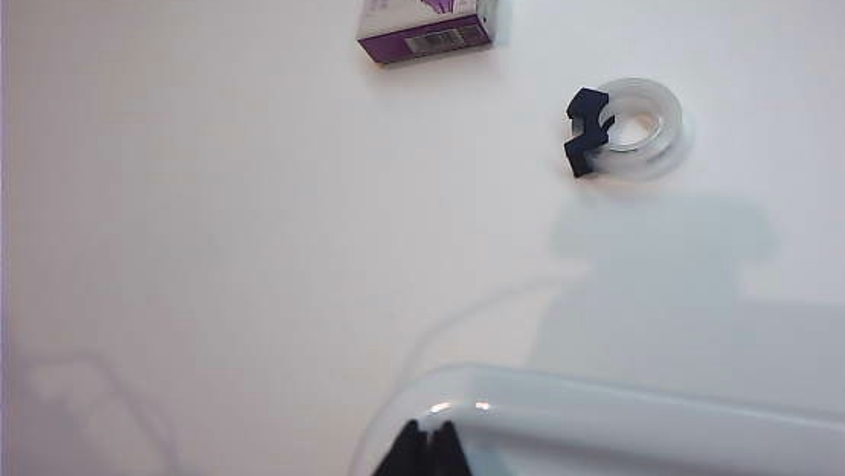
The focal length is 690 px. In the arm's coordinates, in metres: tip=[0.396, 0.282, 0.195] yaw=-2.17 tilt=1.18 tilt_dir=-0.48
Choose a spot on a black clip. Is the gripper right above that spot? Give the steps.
Black clip: pixel (587, 101)
Going straight down, the gripper lands: below the picture
Gap right in the picture ≈ 0.004 m
Gap up in the picture ≈ 0.191 m
Picture right, in the arm's axes = (cos(yaw), sin(yaw)) = (cos(-2.17), sin(-2.17)) = (-0.564, -0.826)
Picture up, in the arm's axes = (-sin(yaw), cos(yaw)) = (0.826, -0.564)
Move = gap right × picture right + gap up × picture up = 0.004 × (-0.564, -0.826) + 0.191 × (0.826, -0.564) = (0.156, -0.111) m
Goal = tip + move = (0.396, 0.282) + (0.156, -0.111) = (0.552, 0.171) m
Length of the move = √(0.156² + (-0.111)²) = 0.191 m
Lined up (within 0.02 m)? 0.191 ≥ 0.02, so no
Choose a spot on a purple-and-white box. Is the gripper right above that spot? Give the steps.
Purple-and-white box: pixel (429, 8)
Going straight down, the gripper lands: below the picture
Gap right in the picture ≈ -0.078 m
Gap up in the picture ≈ 0.272 m
Picture right, in the arm's axes = (cos(yaw), sin(yaw)) = (cos(-2.17), sin(-2.17)) = (-0.564, -0.826)
Picture up, in the arm's axes = (-sin(yaw), cos(yaw)) = (0.826, -0.564)
Move = gap right × picture right + gap up × picture up = -0.078 × (-0.564, -0.826) + 0.272 × (0.826, -0.564) = (0.269, -0.089) m
Goal = tip + move = (0.396, 0.282) + (0.269, -0.089) = (0.665, 0.193) m
Length of the move = √(0.269² + (-0.089)²) = 0.283 m
Lined up (within 0.02 m)? 0.283 ≥ 0.02, so no
